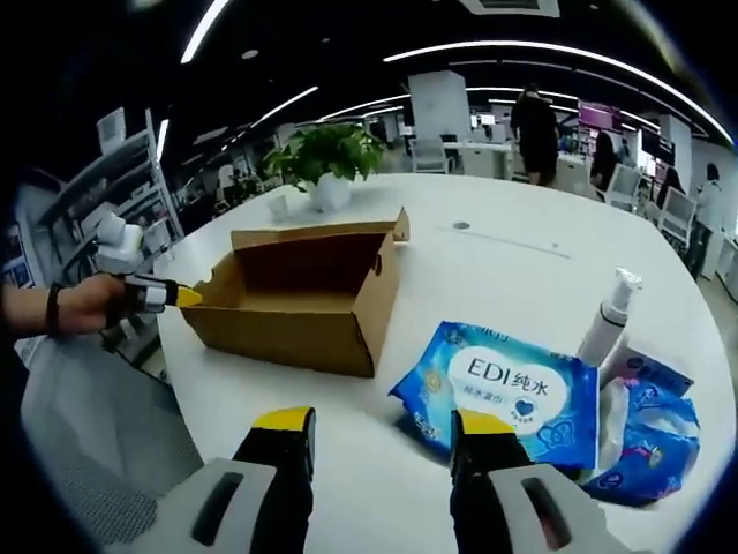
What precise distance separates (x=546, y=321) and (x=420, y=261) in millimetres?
226

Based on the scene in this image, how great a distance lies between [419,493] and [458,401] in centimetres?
8.3

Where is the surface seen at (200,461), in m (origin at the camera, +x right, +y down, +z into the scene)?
(-0.196, 0.181, 0.166)

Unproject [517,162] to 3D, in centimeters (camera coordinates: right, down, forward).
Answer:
(166.8, -162.1, 229.2)

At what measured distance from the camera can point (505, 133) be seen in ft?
12.85

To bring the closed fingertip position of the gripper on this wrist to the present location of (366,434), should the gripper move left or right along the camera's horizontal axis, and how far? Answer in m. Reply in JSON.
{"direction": "left", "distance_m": 0.023}

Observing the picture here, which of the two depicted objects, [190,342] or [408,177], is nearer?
[190,342]

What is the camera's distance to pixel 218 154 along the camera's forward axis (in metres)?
4.15

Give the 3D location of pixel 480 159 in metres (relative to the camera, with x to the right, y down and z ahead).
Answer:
(1.277, -1.723, 2.559)

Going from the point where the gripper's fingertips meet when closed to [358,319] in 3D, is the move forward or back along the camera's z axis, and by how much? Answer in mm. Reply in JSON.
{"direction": "forward", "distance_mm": 70}

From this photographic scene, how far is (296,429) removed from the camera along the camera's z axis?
0.271 feet

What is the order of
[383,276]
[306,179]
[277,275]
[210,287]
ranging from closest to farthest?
[383,276], [210,287], [277,275], [306,179]

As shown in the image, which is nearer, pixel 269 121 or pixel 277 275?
pixel 277 275

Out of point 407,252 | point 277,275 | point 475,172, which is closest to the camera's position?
point 277,275

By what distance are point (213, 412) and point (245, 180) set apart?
5.94 m

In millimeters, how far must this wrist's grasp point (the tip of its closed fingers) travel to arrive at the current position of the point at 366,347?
92

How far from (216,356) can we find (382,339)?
25.2cm

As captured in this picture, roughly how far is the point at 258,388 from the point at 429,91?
602.5cm

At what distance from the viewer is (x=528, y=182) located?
7.334 feet

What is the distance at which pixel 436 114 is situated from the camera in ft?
13.82

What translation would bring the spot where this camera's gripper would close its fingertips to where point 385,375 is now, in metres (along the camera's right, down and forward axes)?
(-0.005, 0.026, 0.114)

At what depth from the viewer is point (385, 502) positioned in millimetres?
139

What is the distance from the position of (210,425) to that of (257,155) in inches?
249.15

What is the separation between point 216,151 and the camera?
4.08 metres

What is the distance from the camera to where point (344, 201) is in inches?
30.15

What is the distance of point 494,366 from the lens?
19.0cm

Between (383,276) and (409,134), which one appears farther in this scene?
(409,134)
